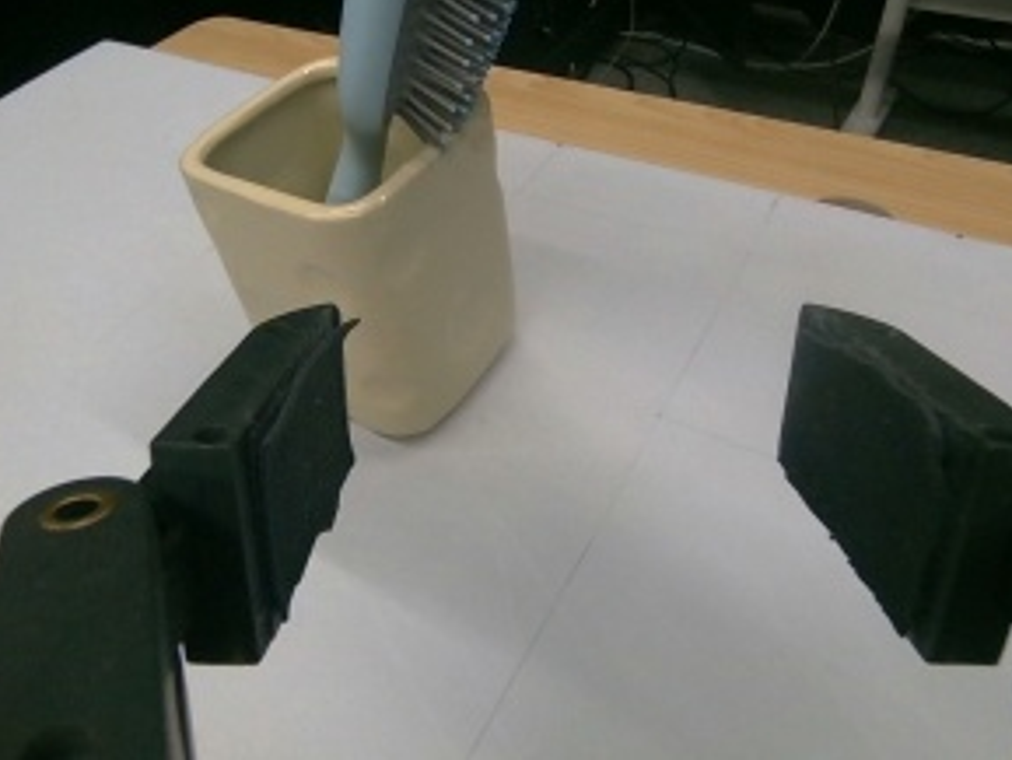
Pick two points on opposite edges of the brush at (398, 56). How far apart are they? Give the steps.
Actual size ~ 3.9 cm
Edge pixels: (342, 49), (487, 67)
Size in pixels = sqrt((487 - 342)**2 + (67 - 49)**2) = 146 px
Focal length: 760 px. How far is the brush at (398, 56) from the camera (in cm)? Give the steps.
Depth = focal length * actual size / size in pixels = 760 * 3.9 / 146 = 20.3 cm
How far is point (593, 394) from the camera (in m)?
0.29
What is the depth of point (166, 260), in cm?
37.9
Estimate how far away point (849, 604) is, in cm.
22.6
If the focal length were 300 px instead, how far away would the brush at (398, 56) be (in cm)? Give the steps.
Depth = focal length * actual size / size in pixels = 300 * 3.9 / 146 = 8.0 cm
